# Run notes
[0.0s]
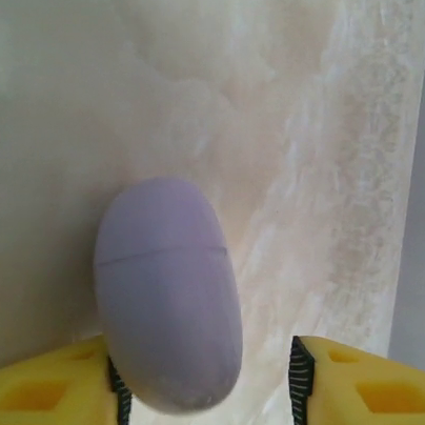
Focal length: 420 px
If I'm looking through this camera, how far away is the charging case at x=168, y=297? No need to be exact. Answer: 7 cm, roughly.
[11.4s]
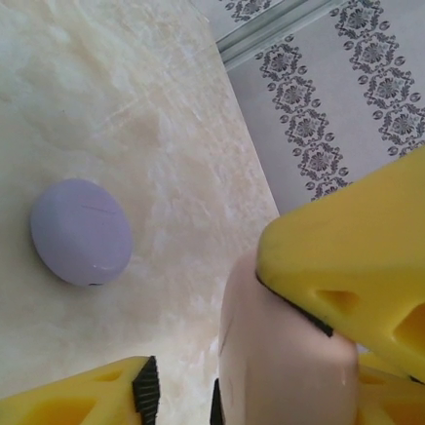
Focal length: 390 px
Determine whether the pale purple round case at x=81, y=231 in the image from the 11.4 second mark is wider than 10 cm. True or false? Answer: False
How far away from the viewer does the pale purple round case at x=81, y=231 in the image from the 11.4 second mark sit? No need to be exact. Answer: It's 16 cm away.
